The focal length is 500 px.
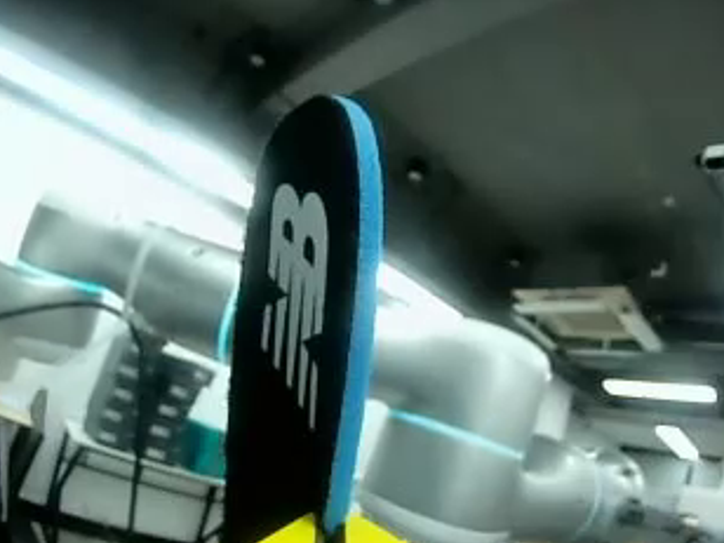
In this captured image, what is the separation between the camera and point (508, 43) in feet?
7.683

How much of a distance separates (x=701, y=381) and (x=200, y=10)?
542.1cm

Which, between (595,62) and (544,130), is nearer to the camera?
(595,62)

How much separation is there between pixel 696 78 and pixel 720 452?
4.634m

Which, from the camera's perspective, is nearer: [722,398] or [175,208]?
[175,208]

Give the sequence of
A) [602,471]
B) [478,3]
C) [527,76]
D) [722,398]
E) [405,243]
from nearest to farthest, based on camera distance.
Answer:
[602,471], [478,3], [527,76], [405,243], [722,398]

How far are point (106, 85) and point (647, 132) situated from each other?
3196mm

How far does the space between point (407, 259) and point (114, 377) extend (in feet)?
7.585

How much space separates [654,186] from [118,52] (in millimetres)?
3492

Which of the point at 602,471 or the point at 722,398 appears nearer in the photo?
the point at 602,471

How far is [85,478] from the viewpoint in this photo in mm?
2544

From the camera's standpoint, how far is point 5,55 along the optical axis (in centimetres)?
217.5

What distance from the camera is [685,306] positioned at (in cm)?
370.1

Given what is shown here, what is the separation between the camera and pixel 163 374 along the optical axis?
2.531 meters

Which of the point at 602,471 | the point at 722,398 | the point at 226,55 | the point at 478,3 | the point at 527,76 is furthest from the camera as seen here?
the point at 722,398

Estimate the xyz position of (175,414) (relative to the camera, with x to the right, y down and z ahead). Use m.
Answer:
(-1.042, 0.787, 2.547)

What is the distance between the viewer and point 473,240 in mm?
4198

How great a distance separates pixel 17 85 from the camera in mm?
2457

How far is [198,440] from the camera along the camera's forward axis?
8.645 ft

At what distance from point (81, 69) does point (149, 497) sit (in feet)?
9.116

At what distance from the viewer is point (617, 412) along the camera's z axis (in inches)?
202.98

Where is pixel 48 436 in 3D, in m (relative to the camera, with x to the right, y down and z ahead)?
(-1.892, 0.951, 2.439)

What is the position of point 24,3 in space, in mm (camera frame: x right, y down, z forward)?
(-2040, -1762, 2240)
